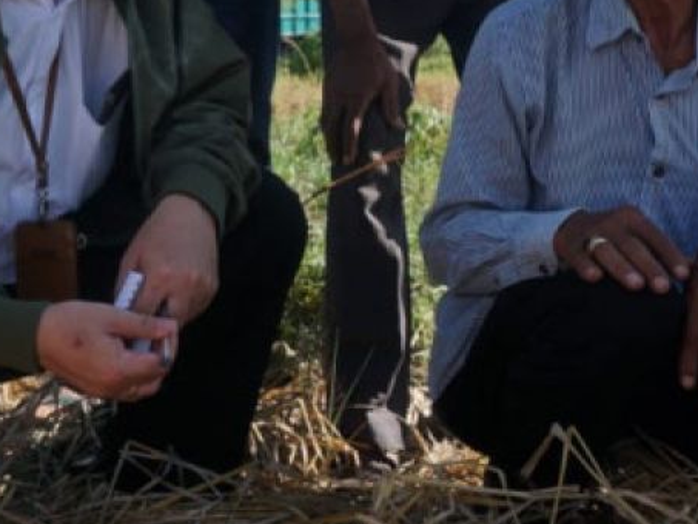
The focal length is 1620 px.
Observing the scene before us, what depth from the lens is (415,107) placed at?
9329mm

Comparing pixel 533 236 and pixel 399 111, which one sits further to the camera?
pixel 399 111

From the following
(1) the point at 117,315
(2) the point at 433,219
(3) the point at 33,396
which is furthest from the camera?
(3) the point at 33,396

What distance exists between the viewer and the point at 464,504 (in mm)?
2819

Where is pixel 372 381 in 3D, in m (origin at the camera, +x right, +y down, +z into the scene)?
(0.05, 0.27, 3.70)

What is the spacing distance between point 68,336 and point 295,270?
71 centimetres

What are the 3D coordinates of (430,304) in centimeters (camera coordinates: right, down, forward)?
(24, 12, 476)

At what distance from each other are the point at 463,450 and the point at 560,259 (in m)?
0.93

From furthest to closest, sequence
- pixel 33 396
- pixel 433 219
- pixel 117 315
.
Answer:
pixel 33 396 > pixel 433 219 > pixel 117 315

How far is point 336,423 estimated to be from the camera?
363cm

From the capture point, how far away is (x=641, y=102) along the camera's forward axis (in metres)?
2.87

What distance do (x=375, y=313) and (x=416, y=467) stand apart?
25.7 inches

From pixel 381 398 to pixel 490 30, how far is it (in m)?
1.09

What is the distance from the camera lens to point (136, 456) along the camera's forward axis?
10.2ft

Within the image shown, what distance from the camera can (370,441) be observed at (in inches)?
141

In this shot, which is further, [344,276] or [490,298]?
[344,276]

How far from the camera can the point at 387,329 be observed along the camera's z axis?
3.67 meters

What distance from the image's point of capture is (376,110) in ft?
11.7

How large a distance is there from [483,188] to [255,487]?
0.70 meters

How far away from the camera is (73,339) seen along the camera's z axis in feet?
7.99

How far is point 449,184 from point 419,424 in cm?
103

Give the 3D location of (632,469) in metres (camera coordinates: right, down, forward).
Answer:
(0.52, 0.38, 2.97)
